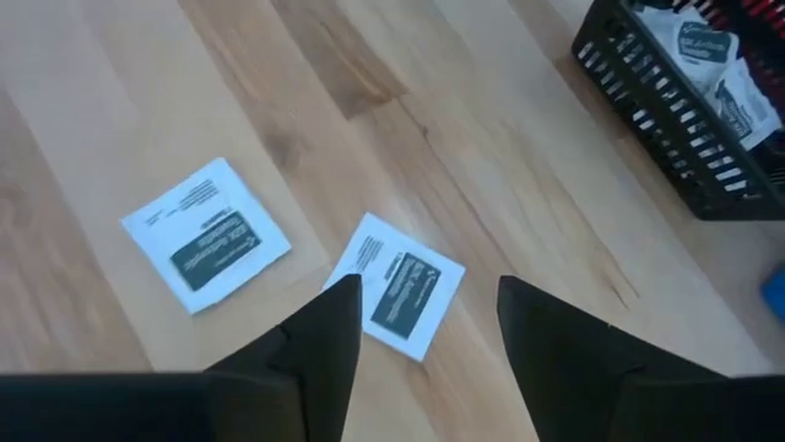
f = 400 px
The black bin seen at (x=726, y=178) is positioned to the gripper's right.
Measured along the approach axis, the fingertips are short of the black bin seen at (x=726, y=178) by 9.5 cm.
